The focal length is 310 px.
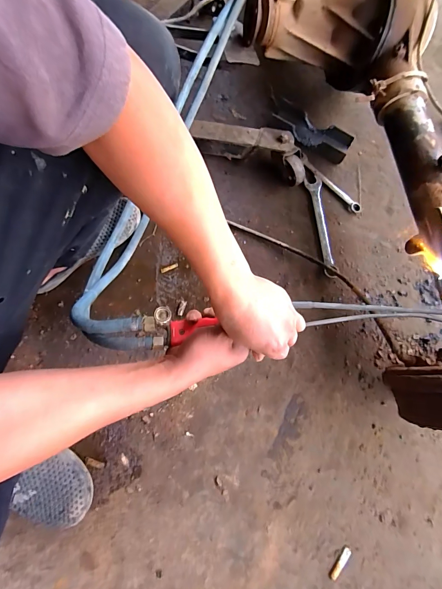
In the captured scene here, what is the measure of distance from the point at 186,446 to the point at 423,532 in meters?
0.438

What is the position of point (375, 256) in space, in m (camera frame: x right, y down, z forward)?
(0.345, -0.087, 0.681)

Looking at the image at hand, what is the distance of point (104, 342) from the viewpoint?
1.430 ft

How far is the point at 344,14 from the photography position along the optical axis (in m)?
0.551

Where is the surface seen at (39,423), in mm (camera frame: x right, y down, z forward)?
(-179, 126, 326)

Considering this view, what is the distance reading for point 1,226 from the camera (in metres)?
0.319

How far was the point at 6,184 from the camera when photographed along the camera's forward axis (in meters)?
0.306

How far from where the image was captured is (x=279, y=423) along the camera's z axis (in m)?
0.610

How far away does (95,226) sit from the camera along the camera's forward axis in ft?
1.712

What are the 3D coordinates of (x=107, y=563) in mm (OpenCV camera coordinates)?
(-183, 436, 550)

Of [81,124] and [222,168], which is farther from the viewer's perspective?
[222,168]

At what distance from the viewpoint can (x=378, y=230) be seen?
693 millimetres

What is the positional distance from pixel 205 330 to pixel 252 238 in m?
0.343

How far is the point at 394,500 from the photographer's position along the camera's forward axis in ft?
1.903

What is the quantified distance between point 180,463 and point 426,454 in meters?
0.456

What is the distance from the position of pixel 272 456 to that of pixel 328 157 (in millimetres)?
663

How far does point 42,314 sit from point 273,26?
750 millimetres

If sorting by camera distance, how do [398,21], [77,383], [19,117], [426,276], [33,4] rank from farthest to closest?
[426,276], [398,21], [77,383], [19,117], [33,4]

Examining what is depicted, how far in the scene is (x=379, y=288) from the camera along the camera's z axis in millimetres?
672

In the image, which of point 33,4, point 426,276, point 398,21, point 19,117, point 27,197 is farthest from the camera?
point 426,276

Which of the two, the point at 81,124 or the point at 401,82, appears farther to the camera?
the point at 401,82

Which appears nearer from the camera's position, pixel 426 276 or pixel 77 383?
pixel 77 383

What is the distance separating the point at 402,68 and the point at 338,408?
2.194ft
